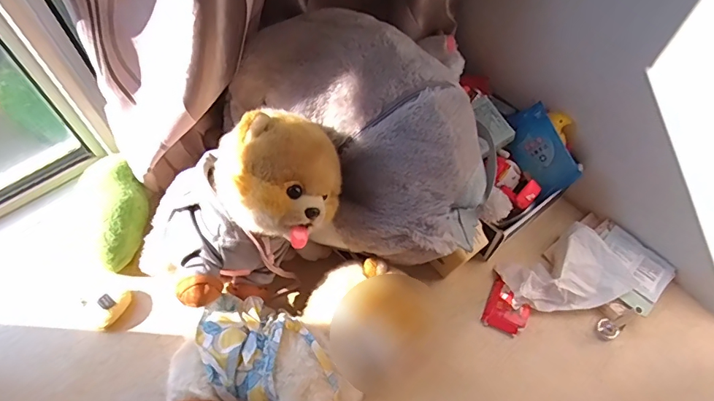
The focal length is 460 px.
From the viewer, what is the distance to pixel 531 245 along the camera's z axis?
0.663 meters

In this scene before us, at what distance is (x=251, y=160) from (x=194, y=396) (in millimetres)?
247

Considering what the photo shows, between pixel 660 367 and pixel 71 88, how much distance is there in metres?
0.819

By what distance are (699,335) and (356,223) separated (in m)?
0.477

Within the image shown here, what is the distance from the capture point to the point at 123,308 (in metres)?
0.600

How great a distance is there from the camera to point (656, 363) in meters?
0.577

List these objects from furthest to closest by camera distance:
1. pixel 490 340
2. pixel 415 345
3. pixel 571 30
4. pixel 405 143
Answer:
pixel 571 30, pixel 490 340, pixel 415 345, pixel 405 143

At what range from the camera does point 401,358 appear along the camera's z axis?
521 mm

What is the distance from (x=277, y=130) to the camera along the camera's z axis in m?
0.452

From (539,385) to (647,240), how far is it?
259 mm

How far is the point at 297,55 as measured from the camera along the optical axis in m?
0.516

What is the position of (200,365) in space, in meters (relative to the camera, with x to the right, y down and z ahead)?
(-0.164, 0.173, 0.482)

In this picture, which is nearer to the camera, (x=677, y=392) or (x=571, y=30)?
(x=677, y=392)

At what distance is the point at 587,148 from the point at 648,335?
26.0 centimetres

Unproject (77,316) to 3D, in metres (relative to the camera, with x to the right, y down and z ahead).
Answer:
(-0.365, 0.152, 0.605)

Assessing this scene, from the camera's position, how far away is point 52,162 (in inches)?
27.84

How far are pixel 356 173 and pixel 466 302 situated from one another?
25.5 centimetres

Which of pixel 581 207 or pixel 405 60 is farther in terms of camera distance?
pixel 581 207

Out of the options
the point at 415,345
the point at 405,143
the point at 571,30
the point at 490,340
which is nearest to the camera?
the point at 405,143

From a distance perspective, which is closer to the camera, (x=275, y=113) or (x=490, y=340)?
(x=275, y=113)

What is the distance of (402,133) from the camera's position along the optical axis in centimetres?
48.0

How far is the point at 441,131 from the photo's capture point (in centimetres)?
47.8

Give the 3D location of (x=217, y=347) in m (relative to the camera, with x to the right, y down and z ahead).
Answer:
(-0.149, 0.157, 0.492)
